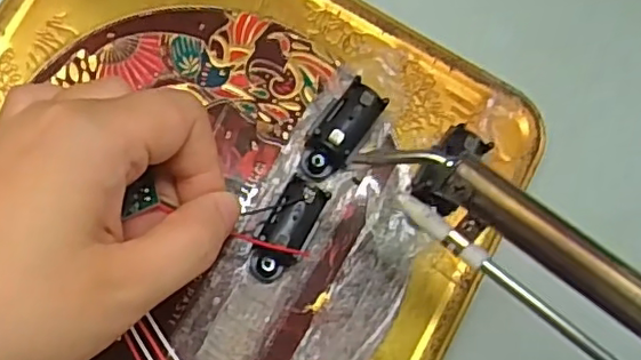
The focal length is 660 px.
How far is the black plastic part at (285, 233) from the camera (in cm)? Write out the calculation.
Endpoints: (310, 183), (260, 281)
Actual size ≈ 3.7 cm
Size in the image = sqrt((310 - 260)^2 + (281 - 183)^2) = 110 px
Distance = focal length * actual size / size in the image = 660 * 3.7 / 110 = 22.2 cm
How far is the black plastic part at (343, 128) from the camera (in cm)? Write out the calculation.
Endpoints: (371, 87), (307, 178)
Actual size ≈ 3.8 cm
Size in the image = sqrt((371 - 307)^2 + (178 - 87)^2) = 111 px
Distance = focal length * actual size / size in the image = 660 * 3.8 / 111 = 22.6 cm
